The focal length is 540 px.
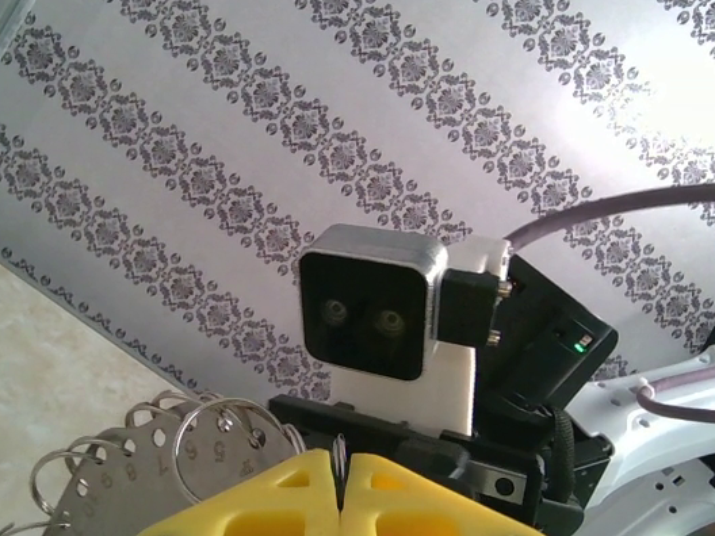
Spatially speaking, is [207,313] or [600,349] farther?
[207,313]

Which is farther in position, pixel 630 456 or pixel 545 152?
pixel 545 152

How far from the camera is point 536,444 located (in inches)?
9.99

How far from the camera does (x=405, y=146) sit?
66.9cm

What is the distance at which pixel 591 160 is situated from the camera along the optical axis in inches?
26.88

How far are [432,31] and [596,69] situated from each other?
0.203m

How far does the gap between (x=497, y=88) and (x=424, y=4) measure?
0.130 metres

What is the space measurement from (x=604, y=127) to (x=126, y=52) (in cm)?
58.8

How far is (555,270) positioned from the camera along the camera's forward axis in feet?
2.356

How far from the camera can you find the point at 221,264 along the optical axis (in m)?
0.696

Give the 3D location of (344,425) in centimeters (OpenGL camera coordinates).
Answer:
(-0.4, -5.3, -17.7)

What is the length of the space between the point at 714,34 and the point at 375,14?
402mm

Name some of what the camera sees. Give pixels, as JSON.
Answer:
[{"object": "grey metal plate", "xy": [102, 501]}]

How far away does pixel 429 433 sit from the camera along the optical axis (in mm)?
190

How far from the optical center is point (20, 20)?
61.5 centimetres

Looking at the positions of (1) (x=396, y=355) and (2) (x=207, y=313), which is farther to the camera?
(2) (x=207, y=313)

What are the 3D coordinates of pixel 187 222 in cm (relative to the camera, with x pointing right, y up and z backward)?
(-21.9, 5.8, -68.1)

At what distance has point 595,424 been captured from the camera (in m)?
0.313
